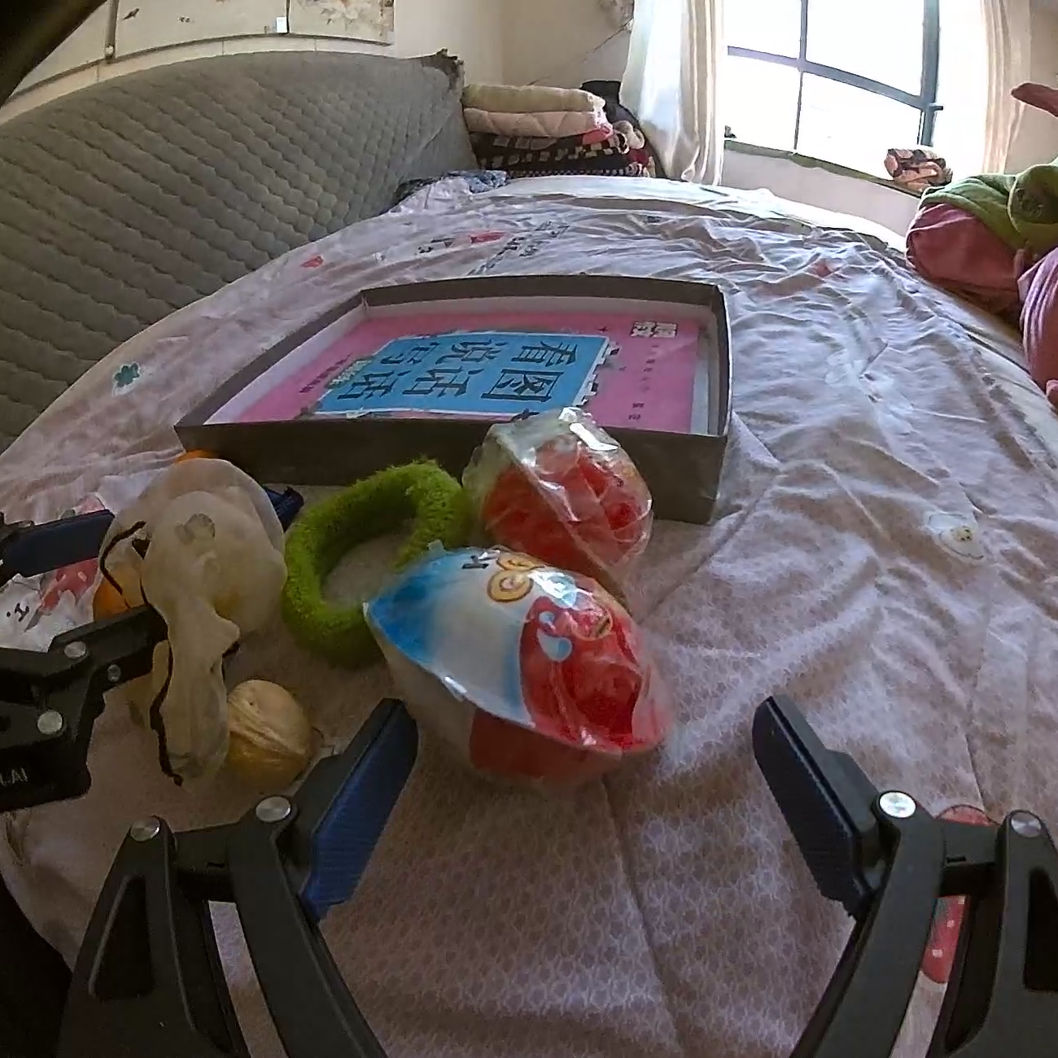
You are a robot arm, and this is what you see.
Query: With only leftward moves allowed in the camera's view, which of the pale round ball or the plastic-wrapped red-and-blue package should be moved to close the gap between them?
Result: The plastic-wrapped red-and-blue package.
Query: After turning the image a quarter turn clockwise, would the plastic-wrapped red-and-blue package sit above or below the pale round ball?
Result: Below.
